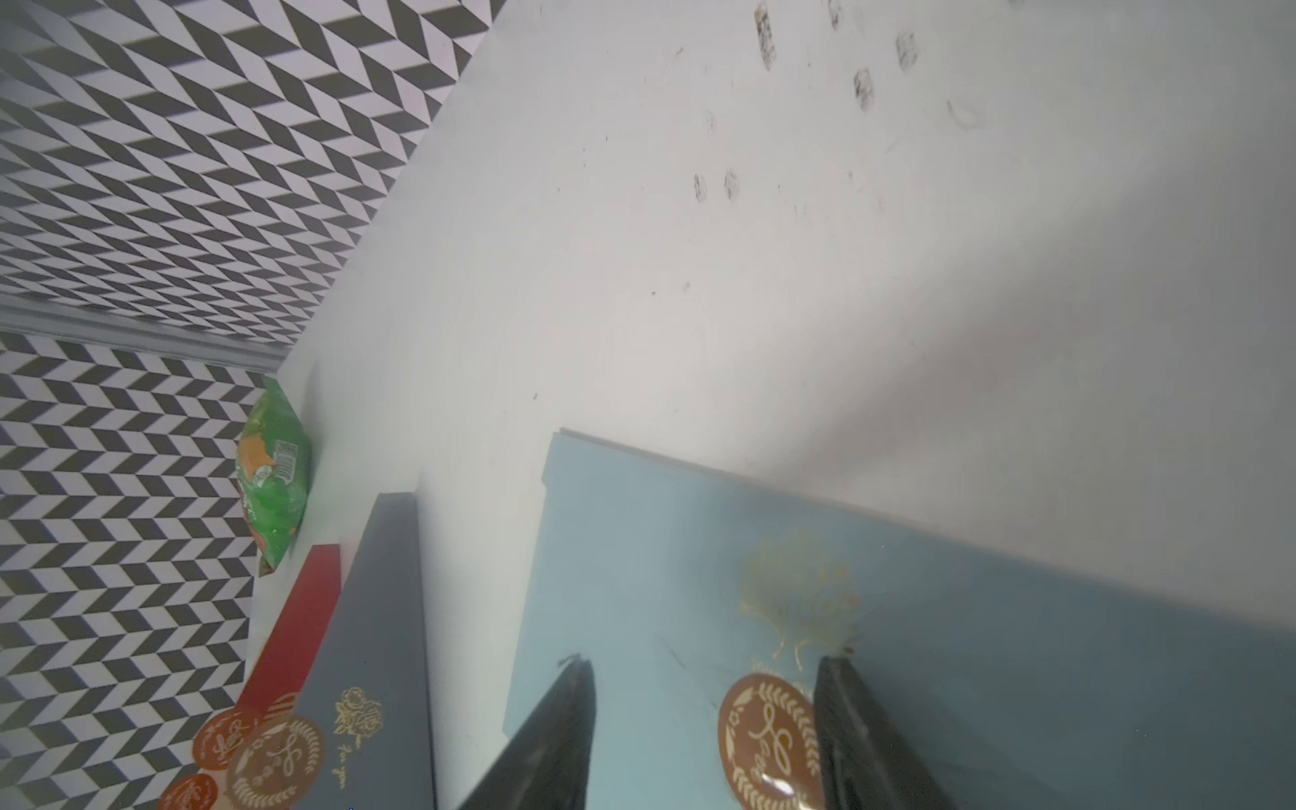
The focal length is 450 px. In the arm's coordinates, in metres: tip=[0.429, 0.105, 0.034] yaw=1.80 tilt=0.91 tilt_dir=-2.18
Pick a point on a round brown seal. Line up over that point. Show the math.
Round brown seal: at (769, 736)
Spot straight below the gripper: (730, 660)
Gap right in the picture ≈ 0.012 m
Gap up in the picture ≈ -0.011 m
Picture right, in the arm's axes = (cos(yaw), sin(yaw)) = (cos(1.80), sin(1.80)) = (-0.227, 0.974)
Picture up, in the arm's axes = (-sin(yaw), cos(yaw)) = (-0.974, -0.227)
Move = gap right * picture right + gap up * picture up = 0.012 * (-0.227, 0.974) + (-0.011) * (-0.974, -0.227) = (0.008, 0.014) m
Target = tip + move = (0.429, 0.105) + (0.008, 0.014) = (0.437, 0.119) m
Length of the move = sqrt(0.008^2 + 0.014^2) = 0.016 m
Lined up before moving (within 0.02 m)? 0.016 < 0.02, so yes
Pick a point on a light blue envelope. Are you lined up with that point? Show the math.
Light blue envelope: at (701, 561)
Spot straight below the gripper: (730, 660)
Gap right in the picture ≈ -0.010 m
Gap up in the picture ≈ 0.021 m
Picture right, in the arm's axes = (cos(yaw), sin(yaw)) = (cos(1.80), sin(1.80)) = (-0.227, 0.974)
Picture up, in the arm's axes = (-sin(yaw), cos(yaw)) = (-0.974, -0.227)
Move = gap right * picture right + gap up * picture up = -0.010 * (-0.227, 0.974) + 0.021 * (-0.974, -0.227) = (-0.018, -0.015) m
Target = tip + move = (0.429, 0.105) + (-0.018, -0.015) = (0.411, 0.090) m
Length of the move = sqrt((-0.018)^2 + (-0.015)^2) = 0.023 m
Lined up (within 0.02 m)? 0.023 >= 0.02, so no
